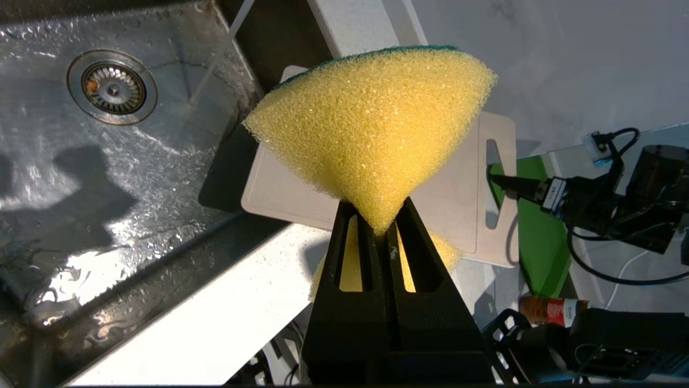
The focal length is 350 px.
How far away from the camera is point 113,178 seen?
0.516 meters

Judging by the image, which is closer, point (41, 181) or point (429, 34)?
point (41, 181)

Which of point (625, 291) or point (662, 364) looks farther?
point (625, 291)

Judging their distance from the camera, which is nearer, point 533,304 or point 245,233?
point 245,233

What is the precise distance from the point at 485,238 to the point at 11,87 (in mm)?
662

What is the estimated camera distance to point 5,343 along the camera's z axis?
37.9 cm

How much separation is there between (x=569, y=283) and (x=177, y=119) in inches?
42.19

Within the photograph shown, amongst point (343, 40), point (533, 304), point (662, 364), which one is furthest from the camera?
point (533, 304)

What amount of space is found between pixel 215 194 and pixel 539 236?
0.798 meters

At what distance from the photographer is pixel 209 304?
0.376m

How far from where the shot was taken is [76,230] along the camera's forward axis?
1.569ft

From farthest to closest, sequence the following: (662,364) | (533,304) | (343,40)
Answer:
(533,304) > (343,40) > (662,364)

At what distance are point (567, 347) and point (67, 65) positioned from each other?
2.735 feet

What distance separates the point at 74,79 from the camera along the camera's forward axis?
49.6 cm

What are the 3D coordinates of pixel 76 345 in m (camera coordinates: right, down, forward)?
(-0.352, 0.189, 0.449)

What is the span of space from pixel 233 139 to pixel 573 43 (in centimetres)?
57.7

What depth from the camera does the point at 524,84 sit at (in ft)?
1.930

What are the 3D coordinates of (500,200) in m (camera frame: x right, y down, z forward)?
(0.229, 0.001, 0.521)

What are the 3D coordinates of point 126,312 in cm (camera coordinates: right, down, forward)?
(-31.4, 16.0, 49.2)

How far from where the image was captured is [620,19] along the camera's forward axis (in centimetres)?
47.8

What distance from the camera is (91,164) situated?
499mm

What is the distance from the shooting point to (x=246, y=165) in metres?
0.651

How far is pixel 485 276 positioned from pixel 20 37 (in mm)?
862
